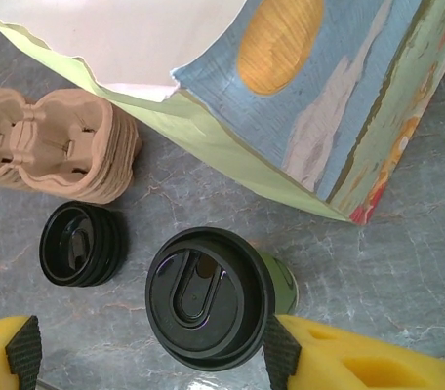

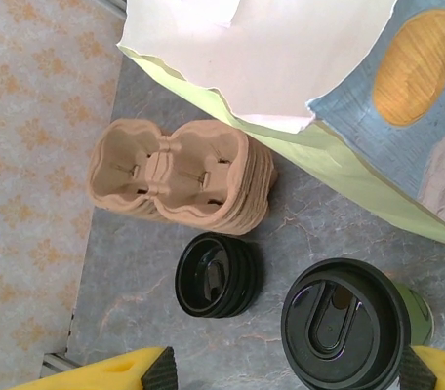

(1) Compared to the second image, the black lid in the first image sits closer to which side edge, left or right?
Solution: Left.
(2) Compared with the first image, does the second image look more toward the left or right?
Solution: Left.
